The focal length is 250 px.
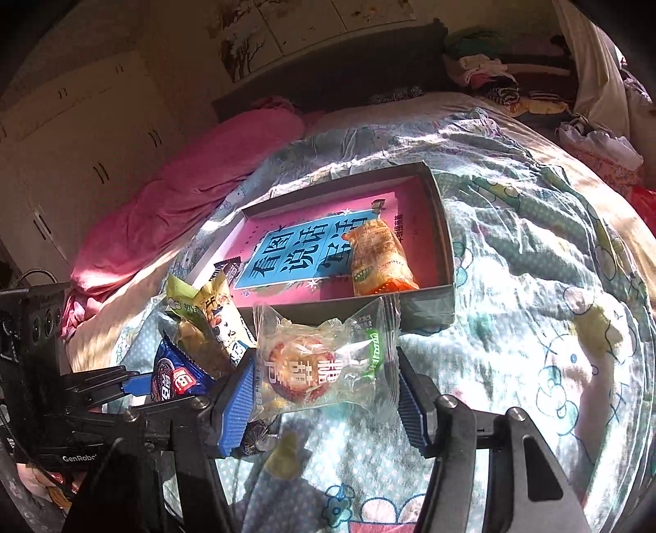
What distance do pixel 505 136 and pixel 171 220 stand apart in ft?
2.847

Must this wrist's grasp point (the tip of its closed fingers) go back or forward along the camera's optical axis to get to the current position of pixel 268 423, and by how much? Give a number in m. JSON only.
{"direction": "forward", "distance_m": 0.032}

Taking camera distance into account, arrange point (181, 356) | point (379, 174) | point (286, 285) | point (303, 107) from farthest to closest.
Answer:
point (303, 107) → point (379, 174) → point (286, 285) → point (181, 356)

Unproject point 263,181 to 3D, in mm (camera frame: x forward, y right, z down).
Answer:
(614, -164, -278)

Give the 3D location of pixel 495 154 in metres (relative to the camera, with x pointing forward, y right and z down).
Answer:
(0.316, 0.293, -0.227)

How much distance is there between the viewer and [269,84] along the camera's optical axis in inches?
65.20

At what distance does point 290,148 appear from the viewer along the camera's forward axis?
64.2cm

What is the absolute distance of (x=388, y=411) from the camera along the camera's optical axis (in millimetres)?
103

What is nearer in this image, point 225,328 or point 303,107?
point 225,328

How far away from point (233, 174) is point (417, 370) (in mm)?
817

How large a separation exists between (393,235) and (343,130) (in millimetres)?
507

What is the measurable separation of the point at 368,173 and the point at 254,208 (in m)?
0.197

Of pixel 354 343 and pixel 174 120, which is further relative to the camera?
pixel 174 120

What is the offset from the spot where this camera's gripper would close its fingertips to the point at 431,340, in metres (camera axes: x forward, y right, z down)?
(0.017, 0.065, -0.002)

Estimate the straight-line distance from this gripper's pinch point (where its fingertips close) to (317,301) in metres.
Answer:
0.049

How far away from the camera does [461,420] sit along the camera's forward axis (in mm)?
63

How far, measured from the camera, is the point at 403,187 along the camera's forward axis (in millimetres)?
295

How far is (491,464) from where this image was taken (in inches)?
2.14

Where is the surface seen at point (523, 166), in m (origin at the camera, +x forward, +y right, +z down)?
(0.258, 0.298, -0.181)

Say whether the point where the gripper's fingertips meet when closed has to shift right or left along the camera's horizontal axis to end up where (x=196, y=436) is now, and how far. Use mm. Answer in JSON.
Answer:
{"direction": "left", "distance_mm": 39}

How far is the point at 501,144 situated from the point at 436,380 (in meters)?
0.457

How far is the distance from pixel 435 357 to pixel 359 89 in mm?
2054

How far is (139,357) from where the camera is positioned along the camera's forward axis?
229 millimetres

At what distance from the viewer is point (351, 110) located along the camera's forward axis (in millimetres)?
1401

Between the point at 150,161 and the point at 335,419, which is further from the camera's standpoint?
the point at 150,161

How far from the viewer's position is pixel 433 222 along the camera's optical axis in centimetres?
22.5

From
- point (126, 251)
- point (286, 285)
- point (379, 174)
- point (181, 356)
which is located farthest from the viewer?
point (126, 251)
